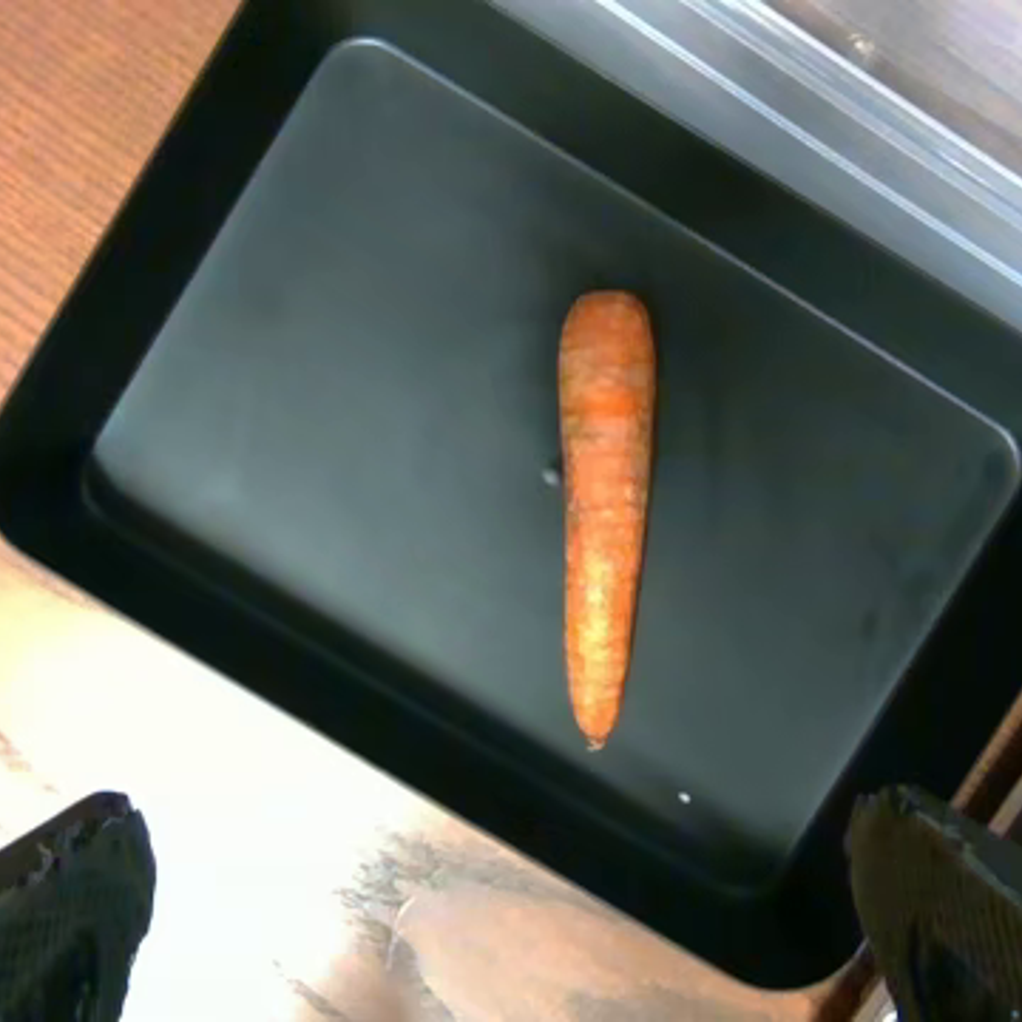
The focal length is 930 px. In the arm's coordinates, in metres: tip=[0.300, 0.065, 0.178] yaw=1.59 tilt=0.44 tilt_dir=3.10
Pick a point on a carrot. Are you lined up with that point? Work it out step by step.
Carrot: at (606, 512)
Where the gripper would land: (471, 615)
Error right in the image ≈ 0.037 m
Error up in the image ≈ 0.032 m
Image right, in the arm's axes = (cos(yaw), sin(yaw)) = (cos(1.59), sin(1.59)) = (-0.019, 1.000)
Image up, in the arm's axes = (-sin(yaw), cos(yaw)) = (-1.000, -0.019)
Move = error right × image right + error up × image up = 0.037 × (-0.019, 1.000) + 0.032 × (-1.000, -0.019) = (-0.033, 0.036) m
New position = tip + move = (0.300, 0.065) + (-0.033, 0.036) = (0.267, 0.101) m
Distance to move = √((-0.033)² + 0.036²) = 0.049 m
Lined up (within 0.02 m)? 0.049 ≥ 0.02, so no
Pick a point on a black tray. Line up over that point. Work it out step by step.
Black tray: at (290, 370)
Where the gripper would land: (471, 615)
Error right in the image ≈ -0.055 m
Error up in the image ≈ 0.073 m
Image right, in the arm's axes = (cos(yaw), sin(yaw)) = (cos(1.59), sin(1.59)) = (-0.019, 1.000)
Image up, in the arm's axes = (-sin(yaw), cos(yaw)) = (-1.000, -0.019)
Move = error right × image right + error up × image up = -0.055 × (-0.019, 1.000) + 0.073 × (-1.000, -0.019) = (-0.072, -0.056) m
New position = tip + move = (0.300, 0.065) + (-0.072, -0.056) = (0.228, 0.009) m
Distance to move = √((-0.072)² + (-0.056)²) = 0.091 m
Lined up already (within 0.02 m)? 0.091 ≥ 0.02, so no
